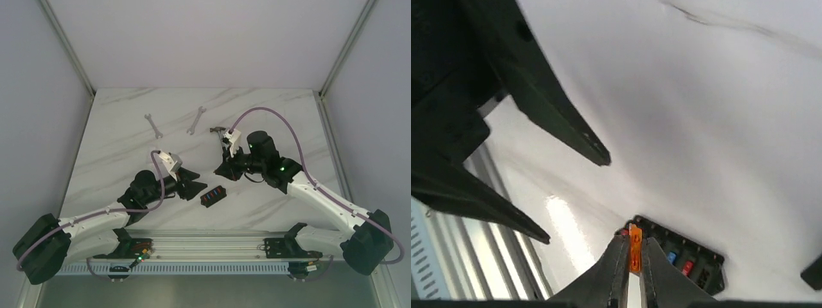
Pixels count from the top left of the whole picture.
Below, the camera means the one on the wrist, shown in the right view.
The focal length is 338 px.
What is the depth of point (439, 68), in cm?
16.4
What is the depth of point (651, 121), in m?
0.349
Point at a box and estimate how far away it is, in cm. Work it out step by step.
Pixel: (694, 256)
Edges: (632, 219), (724, 280)
Size in the image = sqrt((724 - 632)^2 + (280 - 219)^2) = 110 px
True size: about 10.1 cm
Distance from the camera = focal length * true size / size in the image = 338 * 10.1 / 110 = 31.0 cm
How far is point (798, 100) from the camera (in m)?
0.310
